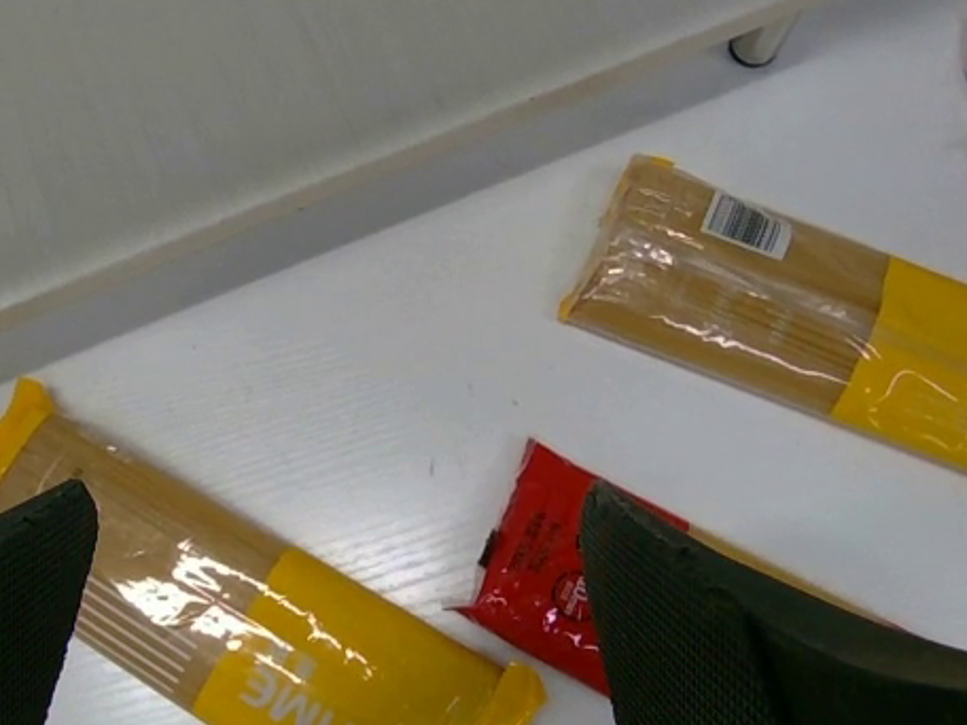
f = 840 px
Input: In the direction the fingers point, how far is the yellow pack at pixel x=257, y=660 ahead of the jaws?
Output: 57 mm
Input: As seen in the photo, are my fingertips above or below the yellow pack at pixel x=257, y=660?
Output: above
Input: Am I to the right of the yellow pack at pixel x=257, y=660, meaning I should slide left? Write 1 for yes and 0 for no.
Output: 1
